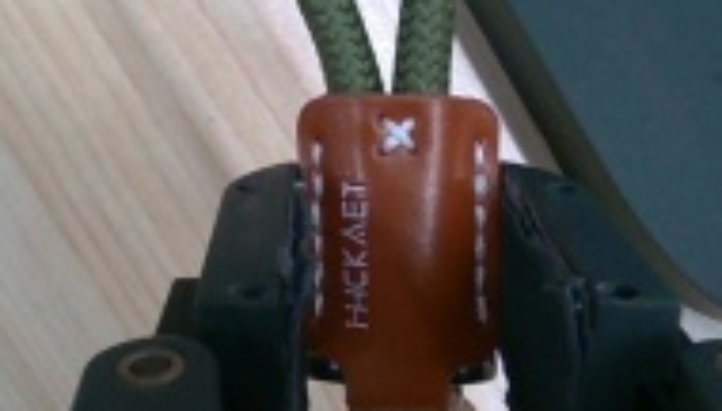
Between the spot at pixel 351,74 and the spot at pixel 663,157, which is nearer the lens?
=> the spot at pixel 351,74
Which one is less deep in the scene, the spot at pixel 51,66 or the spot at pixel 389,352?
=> the spot at pixel 389,352
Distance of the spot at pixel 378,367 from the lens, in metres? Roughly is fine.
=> approx. 0.08 m
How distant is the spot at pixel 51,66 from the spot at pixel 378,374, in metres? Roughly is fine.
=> approx. 0.17 m
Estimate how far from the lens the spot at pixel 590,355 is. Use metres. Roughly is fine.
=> approx. 0.07 m
